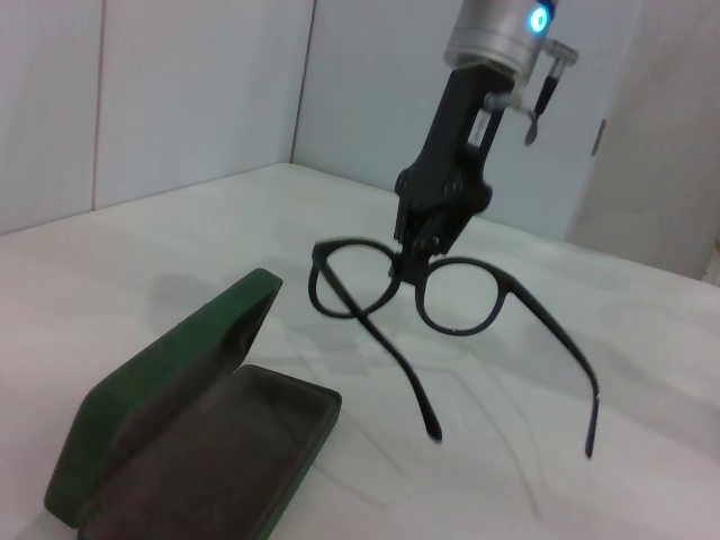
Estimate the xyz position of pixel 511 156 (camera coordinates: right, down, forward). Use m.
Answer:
(0.196, -0.144, 0.848)

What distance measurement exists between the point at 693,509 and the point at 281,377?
0.795 feet

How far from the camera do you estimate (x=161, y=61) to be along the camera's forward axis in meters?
0.629

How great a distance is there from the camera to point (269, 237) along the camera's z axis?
65.9 cm

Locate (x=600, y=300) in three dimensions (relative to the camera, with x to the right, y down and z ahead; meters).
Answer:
(0.242, 0.027, 0.673)

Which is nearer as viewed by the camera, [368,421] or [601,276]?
[368,421]

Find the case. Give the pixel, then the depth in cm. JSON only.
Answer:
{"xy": [191, 433], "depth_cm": 34.1}

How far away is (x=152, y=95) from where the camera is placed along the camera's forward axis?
2.074 feet

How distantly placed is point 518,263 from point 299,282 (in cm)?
27.6

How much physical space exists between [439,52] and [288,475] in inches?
25.49

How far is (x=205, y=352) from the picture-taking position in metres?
0.297

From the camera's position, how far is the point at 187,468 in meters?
0.319

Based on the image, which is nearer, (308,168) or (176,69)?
(176,69)

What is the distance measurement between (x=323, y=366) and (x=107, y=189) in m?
0.294

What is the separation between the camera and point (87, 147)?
1.892 feet

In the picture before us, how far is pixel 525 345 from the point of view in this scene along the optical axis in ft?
1.780

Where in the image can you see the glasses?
[456,295]

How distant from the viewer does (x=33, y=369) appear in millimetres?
389

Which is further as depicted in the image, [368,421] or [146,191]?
[146,191]
